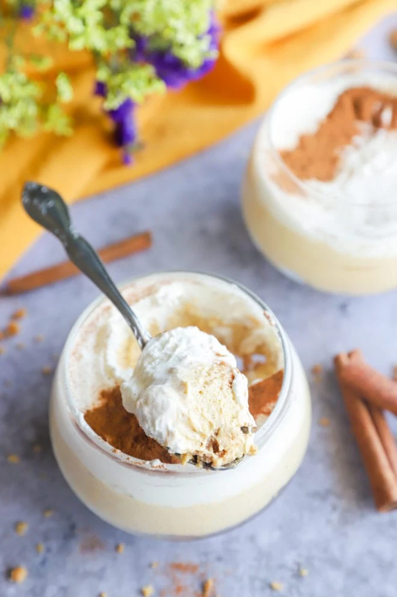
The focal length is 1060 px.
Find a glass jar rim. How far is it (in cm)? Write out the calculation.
Pixel: (173, 468)
Edges: (67, 403), (290, 358)
Size in the image = √((290 − 67)² + (403 − 358)²) = 227 px
True size ≈ 7.8 cm
Distance from the camera = focal length × true size / size in the image = 1060 × 7.8 / 227 = 36.4 cm
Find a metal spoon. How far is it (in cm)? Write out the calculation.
Pixel: (85, 259)
Edges: (29, 182), (231, 466)
Size in the image = √((231 − 29)² + (466 − 182)²) = 349 px
True size ≈ 13.3 cm
Distance from the camera = focal length × true size / size in the image = 1060 × 13.3 / 349 = 40.4 cm
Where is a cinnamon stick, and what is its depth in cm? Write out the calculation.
Pixel: (72, 269)
Edges: (6, 290), (150, 238)
Size in the image = √((150 − 6)² + (290 − 238)²) = 153 px
True size ≈ 6.8 cm
Distance from the camera = focal length × true size / size in the image = 1060 × 6.8 / 153 = 47.1 cm
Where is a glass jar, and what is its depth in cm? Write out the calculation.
Pixel: (180, 484)
Edges: (62, 473), (306, 446)
Size in the image = √((306 − 62)² + (473 − 446)²) = 245 px
True size ≈ 8.5 cm
Distance from the camera = focal length × true size / size in the image = 1060 × 8.5 / 245 = 36.8 cm
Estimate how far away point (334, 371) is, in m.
0.448
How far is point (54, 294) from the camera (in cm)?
46.8
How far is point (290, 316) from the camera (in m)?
0.465
